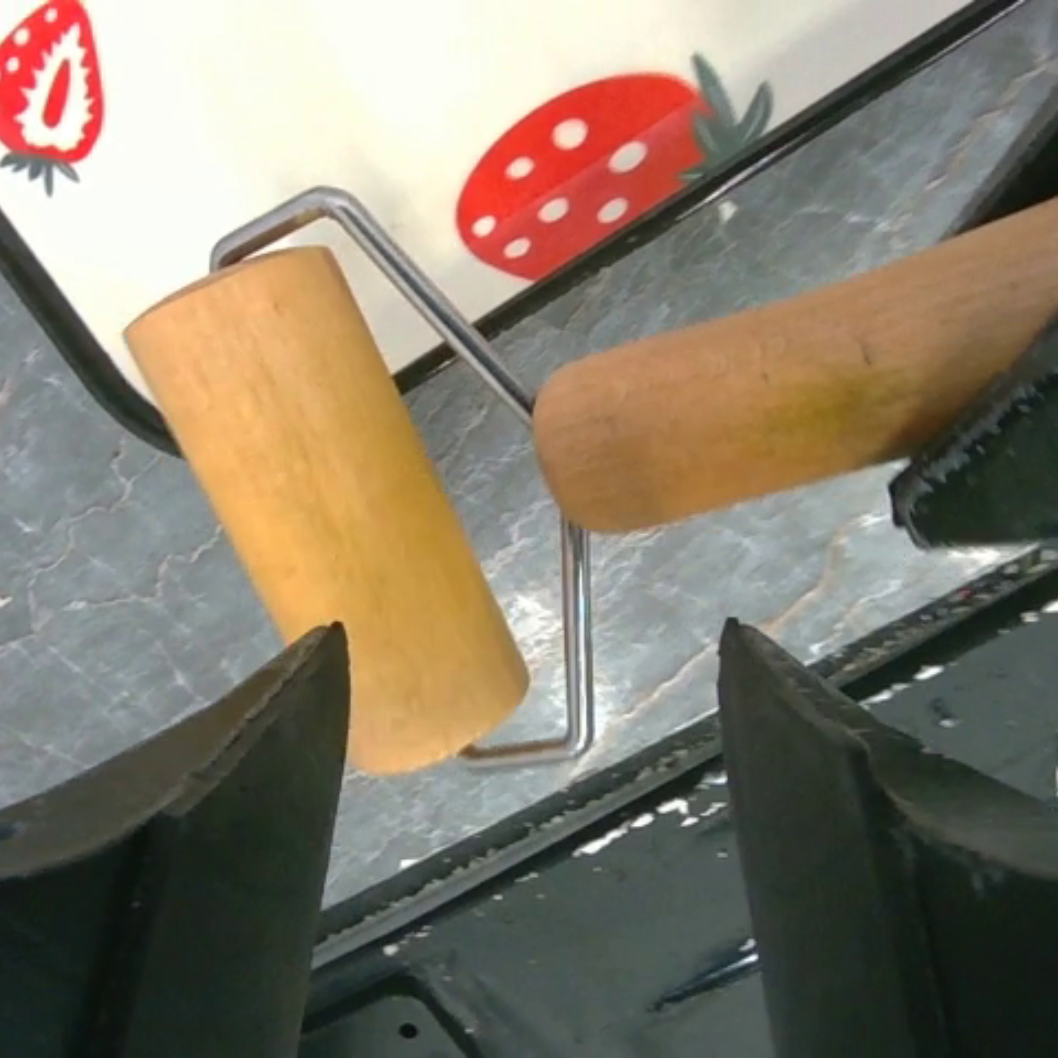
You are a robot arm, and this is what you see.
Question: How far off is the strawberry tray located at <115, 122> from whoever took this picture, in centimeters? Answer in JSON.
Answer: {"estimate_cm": 23.5}

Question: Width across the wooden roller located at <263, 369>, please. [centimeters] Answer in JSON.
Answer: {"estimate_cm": 3.8}

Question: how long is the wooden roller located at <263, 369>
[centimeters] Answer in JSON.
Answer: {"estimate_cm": 9.1}

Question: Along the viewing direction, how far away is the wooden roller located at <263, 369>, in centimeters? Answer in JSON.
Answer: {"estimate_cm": 15.5}

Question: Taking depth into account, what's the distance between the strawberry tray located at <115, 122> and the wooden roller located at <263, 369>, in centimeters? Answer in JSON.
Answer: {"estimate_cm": 12.6}

